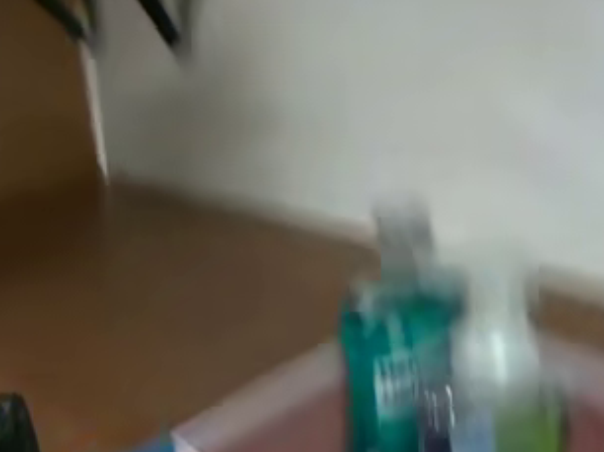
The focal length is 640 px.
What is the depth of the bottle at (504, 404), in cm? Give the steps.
Physical span ≈ 5.5 cm
Edges: (451, 404), (561, 405)
Span in the image = √((561 − 451)² + (405 − 404)²) = 110 px
Distance = focal length × physical span ÷ span in the image = 640 × 5.5 ÷ 110 = 32.0 cm
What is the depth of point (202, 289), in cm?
67.5
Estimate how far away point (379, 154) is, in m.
0.770
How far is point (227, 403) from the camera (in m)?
0.482
